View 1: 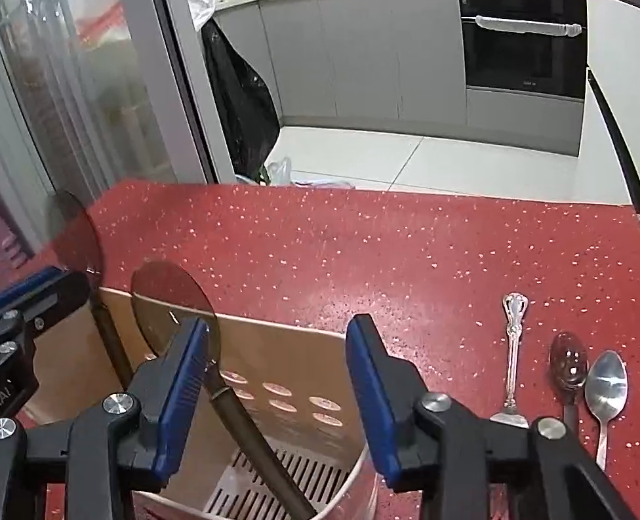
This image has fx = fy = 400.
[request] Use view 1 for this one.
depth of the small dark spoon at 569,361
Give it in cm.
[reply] 23.6 cm.
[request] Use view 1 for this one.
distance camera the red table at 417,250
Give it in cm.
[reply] 37.5 cm.
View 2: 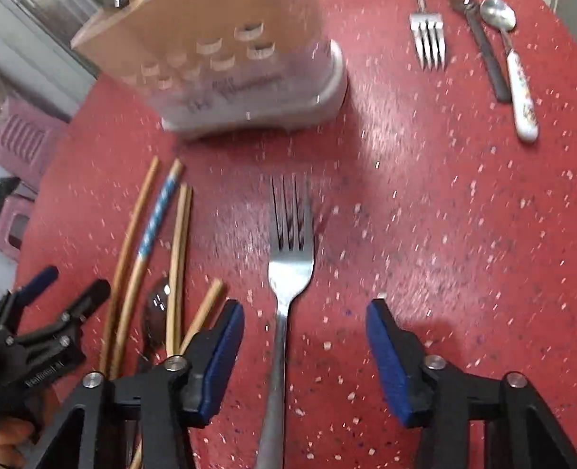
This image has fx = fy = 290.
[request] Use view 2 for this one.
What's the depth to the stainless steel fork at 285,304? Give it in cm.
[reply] 14.8 cm.
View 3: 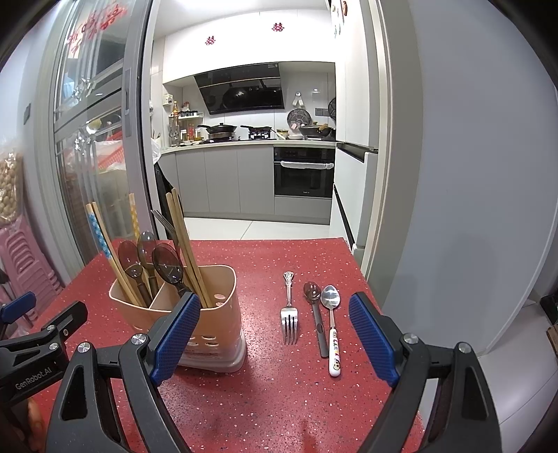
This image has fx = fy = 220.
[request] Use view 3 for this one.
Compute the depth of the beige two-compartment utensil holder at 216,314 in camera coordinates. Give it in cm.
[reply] 19.2 cm.
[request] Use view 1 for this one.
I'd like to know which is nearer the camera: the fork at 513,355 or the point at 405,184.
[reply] The fork at 513,355.
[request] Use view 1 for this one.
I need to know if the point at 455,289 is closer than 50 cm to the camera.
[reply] Yes.
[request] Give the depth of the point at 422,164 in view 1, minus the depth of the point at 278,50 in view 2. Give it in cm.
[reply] 150.7 cm.
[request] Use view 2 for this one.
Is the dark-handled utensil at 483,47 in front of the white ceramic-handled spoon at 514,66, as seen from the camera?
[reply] No.
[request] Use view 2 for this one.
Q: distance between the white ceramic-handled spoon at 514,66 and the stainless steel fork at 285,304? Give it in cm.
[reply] 21.7 cm.
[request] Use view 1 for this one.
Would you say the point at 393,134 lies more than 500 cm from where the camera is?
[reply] No.
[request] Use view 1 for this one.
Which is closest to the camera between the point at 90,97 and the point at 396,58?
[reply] The point at 90,97.
